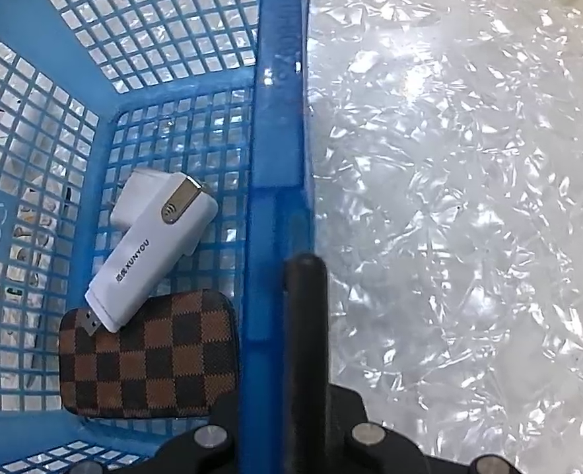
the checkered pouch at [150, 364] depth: 190 mm
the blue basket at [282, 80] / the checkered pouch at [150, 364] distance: 163 mm
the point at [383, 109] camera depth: 234 mm
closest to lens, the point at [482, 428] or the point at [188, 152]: The point at [482, 428]
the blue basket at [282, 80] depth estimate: 81 mm
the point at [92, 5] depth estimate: 190 mm
